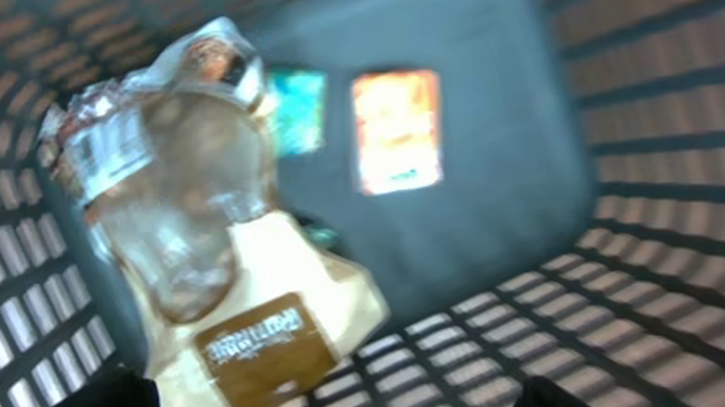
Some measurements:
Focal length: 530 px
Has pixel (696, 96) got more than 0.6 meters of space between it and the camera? no
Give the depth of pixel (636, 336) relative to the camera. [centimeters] 27.5 centimeters
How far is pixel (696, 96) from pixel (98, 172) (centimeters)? 33.5 centimeters
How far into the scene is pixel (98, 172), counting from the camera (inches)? 11.5 inches
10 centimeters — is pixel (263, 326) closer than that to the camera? no
